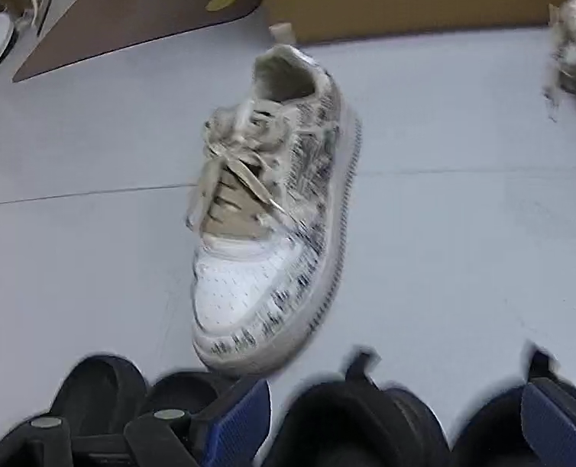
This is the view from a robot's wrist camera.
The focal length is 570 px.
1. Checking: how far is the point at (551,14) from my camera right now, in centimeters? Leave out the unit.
53.5
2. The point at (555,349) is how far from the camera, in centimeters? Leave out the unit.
35.7
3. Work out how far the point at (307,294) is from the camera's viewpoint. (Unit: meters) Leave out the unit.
0.413
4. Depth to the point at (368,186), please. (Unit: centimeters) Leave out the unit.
50.7
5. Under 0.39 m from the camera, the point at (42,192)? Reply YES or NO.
NO
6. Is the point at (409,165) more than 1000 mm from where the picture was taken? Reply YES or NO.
NO
